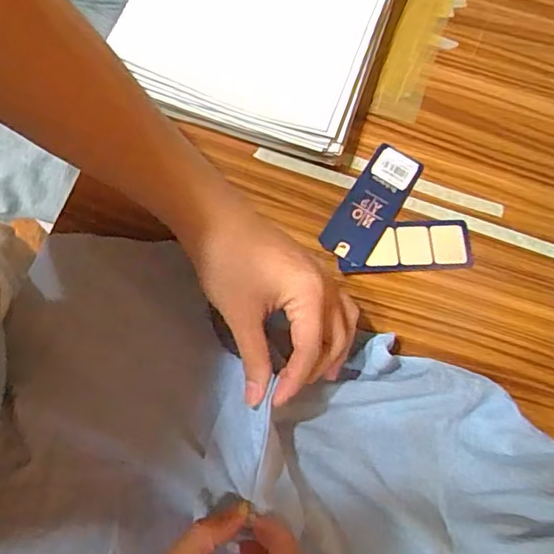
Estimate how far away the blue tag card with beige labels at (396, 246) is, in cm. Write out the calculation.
Opposite edges: (337, 261), (471, 250)
Physical span ≈ 11.6 cm
Apparent span = sqrt((471 - 337)^2 + (261 - 250)^2) = 134 px
Focal length ≈ 570 px
Depth = focal length * physical span / apparent span = 570 * 11.6 / 134 = 49.3 cm
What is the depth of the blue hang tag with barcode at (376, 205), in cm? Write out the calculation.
Opposite edges: (406, 154), (337, 257)
Physical span ≈ 10.9 cm
Apparent span = sqrt((406 - 337)^2 + (257 - 154)^2) = 124 px
Depth = focal length * physical span / apparent span = 570 * 10.9 / 124 = 50.1 cm
